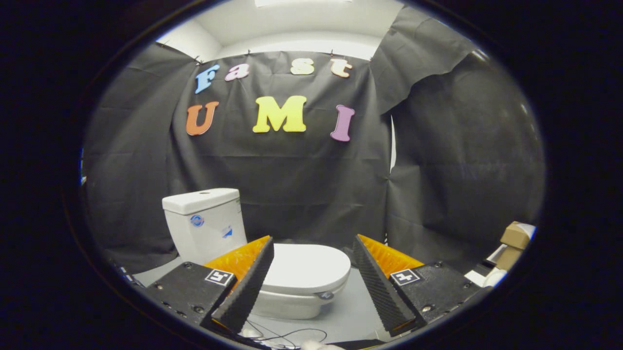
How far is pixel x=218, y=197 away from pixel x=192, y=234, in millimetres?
205 mm.
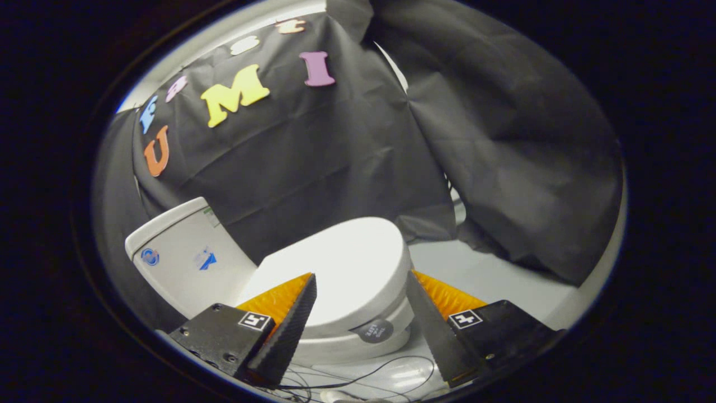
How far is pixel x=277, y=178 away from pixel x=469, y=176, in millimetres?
928 mm.
